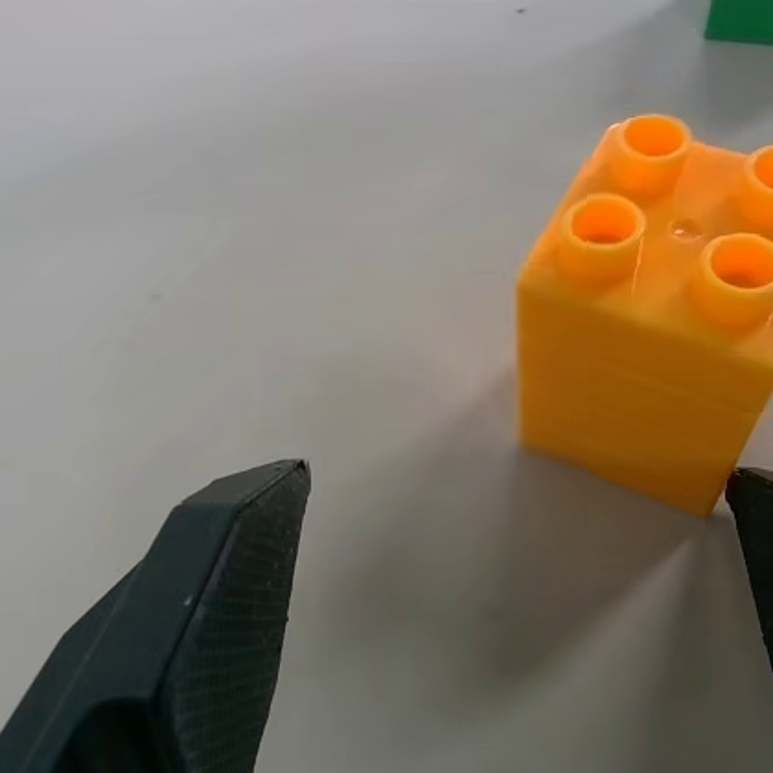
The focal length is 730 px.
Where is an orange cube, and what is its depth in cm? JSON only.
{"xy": [667, 280], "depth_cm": 8.8}
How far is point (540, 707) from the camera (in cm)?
9.5
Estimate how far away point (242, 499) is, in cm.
7.8
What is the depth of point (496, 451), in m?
0.12
